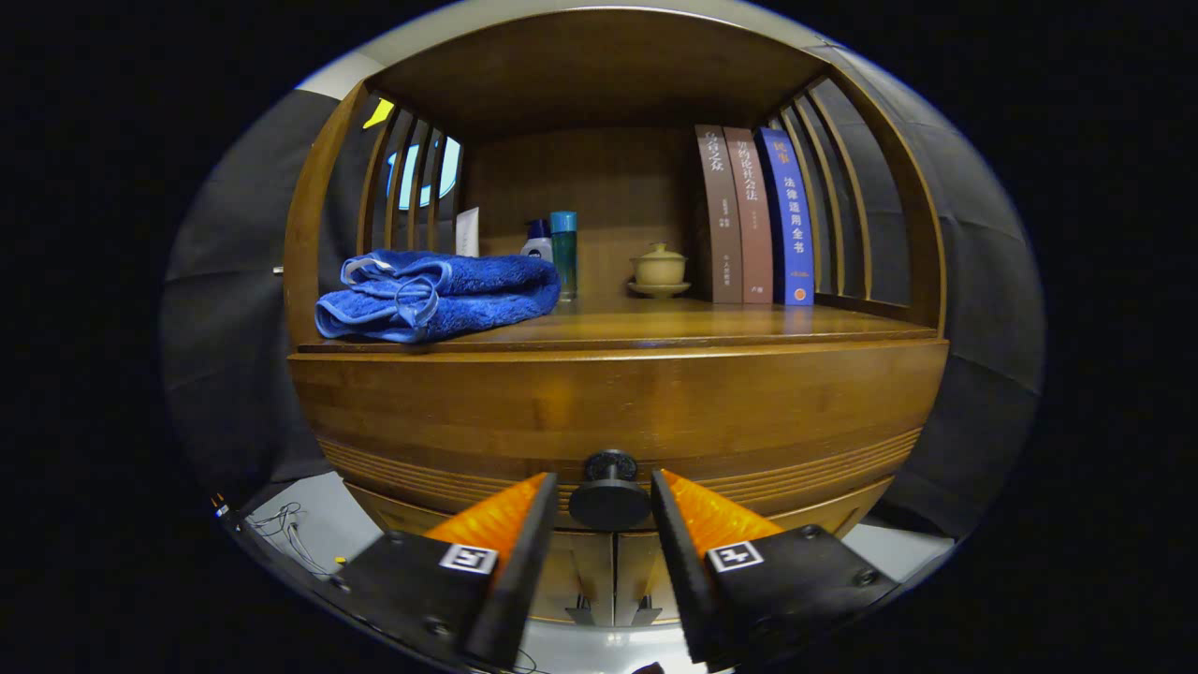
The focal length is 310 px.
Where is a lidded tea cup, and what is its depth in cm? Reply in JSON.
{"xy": [660, 270], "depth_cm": 37.9}
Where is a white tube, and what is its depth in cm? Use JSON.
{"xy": [467, 231], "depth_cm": 39.0}
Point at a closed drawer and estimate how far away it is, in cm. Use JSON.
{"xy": [617, 412], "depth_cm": 14.3}
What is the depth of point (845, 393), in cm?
13.6
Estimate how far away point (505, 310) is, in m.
0.208
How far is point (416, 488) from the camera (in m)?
0.162
